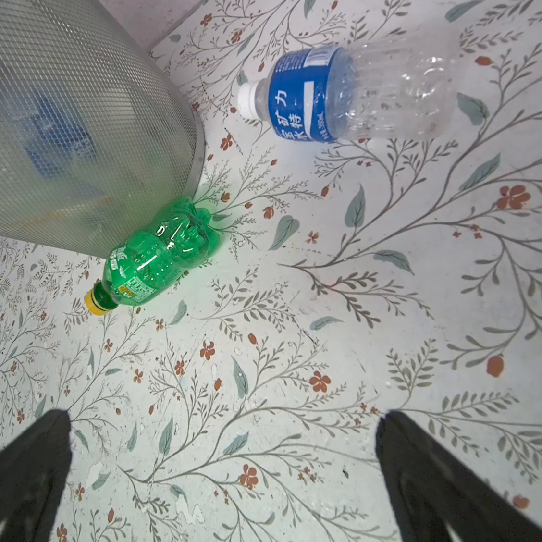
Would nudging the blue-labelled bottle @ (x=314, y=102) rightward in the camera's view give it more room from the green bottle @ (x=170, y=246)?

yes

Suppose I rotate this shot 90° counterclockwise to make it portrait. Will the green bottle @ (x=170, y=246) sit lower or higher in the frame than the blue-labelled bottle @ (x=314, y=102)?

lower

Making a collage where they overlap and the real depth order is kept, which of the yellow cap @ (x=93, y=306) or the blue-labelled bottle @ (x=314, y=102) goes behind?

the yellow cap

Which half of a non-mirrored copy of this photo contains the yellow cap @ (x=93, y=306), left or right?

left

